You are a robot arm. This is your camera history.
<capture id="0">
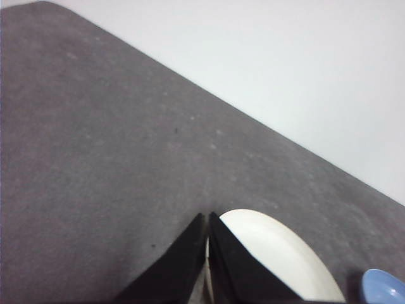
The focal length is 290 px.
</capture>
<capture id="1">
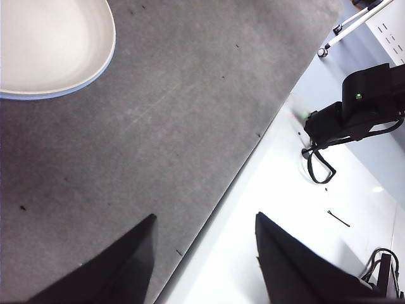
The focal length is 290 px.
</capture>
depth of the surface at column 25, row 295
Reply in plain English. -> Relative to the camera, the surface at column 25, row 295 sits at a depth of 234 mm.
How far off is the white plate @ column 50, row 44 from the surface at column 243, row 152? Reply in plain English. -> Taking depth into account, the surface at column 243, row 152 and the white plate @ column 50, row 44 are 269 mm apart.
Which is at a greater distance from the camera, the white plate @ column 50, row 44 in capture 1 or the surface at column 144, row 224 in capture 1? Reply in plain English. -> In terms of distance to the camera, between the white plate @ column 50, row 44 in capture 1 and the surface at column 144, row 224 in capture 1 the larger belongs to the white plate @ column 50, row 44 in capture 1.
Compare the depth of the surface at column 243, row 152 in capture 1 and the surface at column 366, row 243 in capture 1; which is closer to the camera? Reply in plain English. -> Of the two, the surface at column 243, row 152 in capture 1 and the surface at column 366, row 243 in capture 1, the one nearest the camera is the surface at column 243, row 152 in capture 1.
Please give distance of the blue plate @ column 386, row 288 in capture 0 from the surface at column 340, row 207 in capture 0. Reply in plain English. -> Going straight from the blue plate @ column 386, row 288 in capture 0 to the surface at column 340, row 207 in capture 0 covers 204 mm.
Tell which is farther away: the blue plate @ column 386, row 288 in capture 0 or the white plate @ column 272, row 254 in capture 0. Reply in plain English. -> Between the blue plate @ column 386, row 288 in capture 0 and the white plate @ column 272, row 254 in capture 0, the more distant from the lens is the blue plate.
